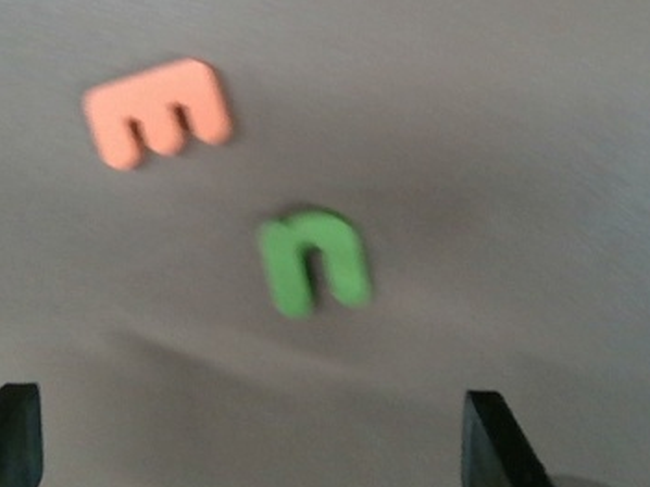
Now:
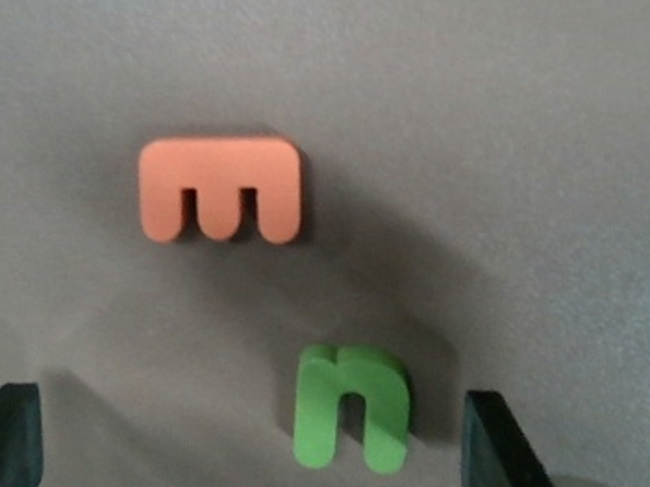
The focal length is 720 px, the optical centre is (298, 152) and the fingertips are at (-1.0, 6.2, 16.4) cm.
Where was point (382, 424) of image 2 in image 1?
[342, 268]
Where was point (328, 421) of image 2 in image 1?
[296, 275]
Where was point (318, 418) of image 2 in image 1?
[287, 274]
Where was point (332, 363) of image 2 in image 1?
[286, 228]
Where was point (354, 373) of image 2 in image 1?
[307, 232]
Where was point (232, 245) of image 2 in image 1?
[181, 157]
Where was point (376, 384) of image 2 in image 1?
[329, 237]
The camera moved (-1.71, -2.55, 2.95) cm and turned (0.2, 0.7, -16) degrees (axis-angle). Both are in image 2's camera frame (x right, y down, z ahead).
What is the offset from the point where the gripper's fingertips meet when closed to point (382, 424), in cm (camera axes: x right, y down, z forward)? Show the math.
Match in image 1: (342, 268)
Lens distortion: small
Corrected for the turn = (342, 268) rotated by (-0.2, -0.7, 16) degrees = (299, 277)
Parallax in y = 277 - 424 = -147 px
Pixels from centre = 277 - 152 = 125 px
Depth = (focal length · move down - pixels from centre · move ahead) / parallax = (720 · (-2.55) - 125 · 2.95) / (-147) = (-1836 - 368.75) / (-147) = -2204.75 / (-147) = 15.0 cm
Right of the camera = (x - centre x) · depth / focal length = (382 - 298) · 15.0 / 720 = 1.8 cm
Down from the camera = (y - centre y) · depth / focal length = (424 - 152) · 15.0 / 720 = 5.7 cm
From the fingertips = (right, down, depth) - fingertips = (1.8, 5.7, 15.0) - (-1.0, 6.2, 16.4) = (2.8, -0.5, -1.4) cm
Would the fingertips close on that exact spot? maybe
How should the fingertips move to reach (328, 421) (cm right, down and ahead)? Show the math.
Match in image 1: (296, 275)
Lens distortion: small
Corrected for the turn = (296, 275) rotated by (-0.2, -0.7, 16) degrees = (253, 271)
Parallax in y = 271 - 421 = -150 px
Pixels from centre = 271 - 152 = 119 px
Depth = (focal length · move down - pixels from centre · move ahead) / parallax = (720 · (-2.55) - 119 · 2.95) / (-150) = (-1836 - 351.05) / (-150) = -2187.05 / (-150) = 14.6 cm
Right of the camera = (x - centre x) · depth / focal length = (328 - 298) · 14.6 / 720 = 0.6 cm
Down from the camera = (y - centre y) · depth / focal length = (421 - 152) · 14.6 / 720 = 5.5 cm
From the fingertips = (right, down, depth) - fingertips = (0.6, 5.5, 14.6) - (-1.0, 6.2, 16.4) = (1.6, -0.7, -1.8) cm
Would the fingertips close on that exact spot? yes
